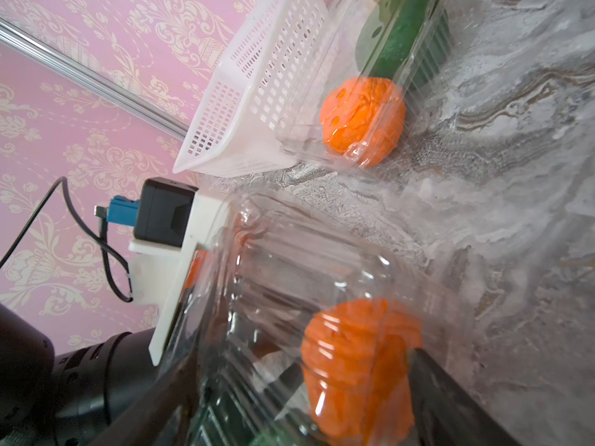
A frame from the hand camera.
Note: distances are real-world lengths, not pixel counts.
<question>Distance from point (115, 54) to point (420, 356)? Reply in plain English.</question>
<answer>Somewhere around 0.902 m.</answer>
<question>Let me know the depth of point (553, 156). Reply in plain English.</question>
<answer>The depth is 0.133 m.</answer>
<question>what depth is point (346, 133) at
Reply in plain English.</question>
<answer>That's 0.193 m.</answer>
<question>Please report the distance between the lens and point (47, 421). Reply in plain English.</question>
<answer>Roughly 0.136 m from the viewpoint.</answer>
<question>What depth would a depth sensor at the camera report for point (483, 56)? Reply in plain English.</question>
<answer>Looks like 0.183 m.</answer>
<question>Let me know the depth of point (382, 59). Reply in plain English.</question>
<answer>I'd say 0.193 m.</answer>
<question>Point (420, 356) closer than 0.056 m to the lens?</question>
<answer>no</answer>
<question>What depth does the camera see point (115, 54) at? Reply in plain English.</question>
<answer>The camera is 0.670 m from point (115, 54).</answer>
